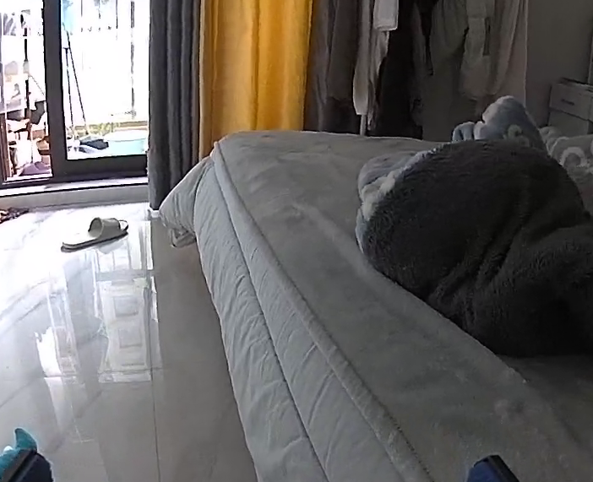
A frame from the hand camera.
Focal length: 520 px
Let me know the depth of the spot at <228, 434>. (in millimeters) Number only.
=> 917
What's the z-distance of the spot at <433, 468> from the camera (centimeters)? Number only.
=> 32
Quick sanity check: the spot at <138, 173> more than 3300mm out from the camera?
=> No.
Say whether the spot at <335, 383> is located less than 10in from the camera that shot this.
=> No.
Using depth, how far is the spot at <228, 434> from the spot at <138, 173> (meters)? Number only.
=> 1.62
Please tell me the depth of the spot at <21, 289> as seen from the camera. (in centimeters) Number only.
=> 137
